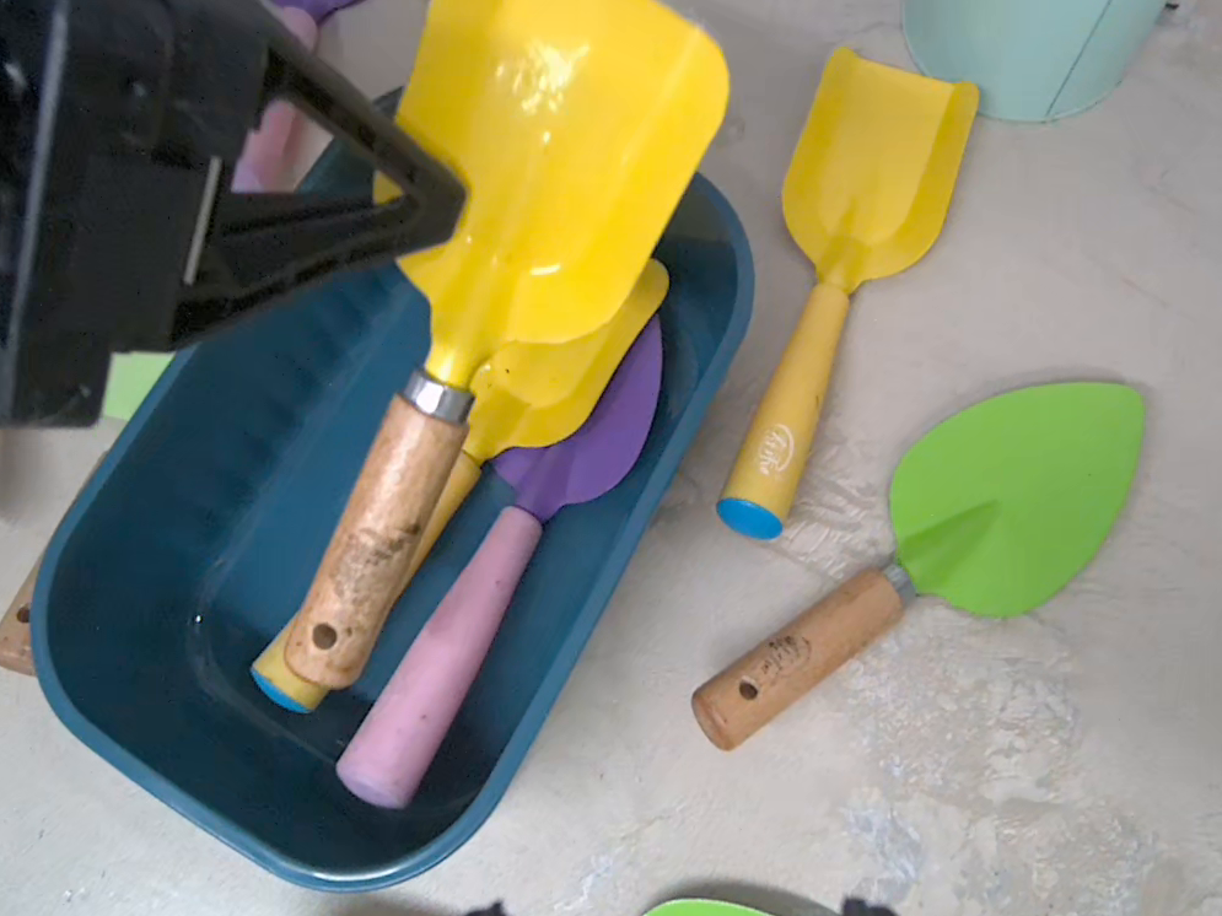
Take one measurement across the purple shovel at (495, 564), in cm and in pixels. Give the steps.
Real span ≈ 19.2 cm
Opposite edges: (347, 787), (658, 320)
Apparent span = √((658 - 347)² + (787 - 320)²) = 561 px
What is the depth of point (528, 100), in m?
0.214
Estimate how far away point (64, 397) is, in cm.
14.4
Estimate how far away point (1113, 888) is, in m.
0.289
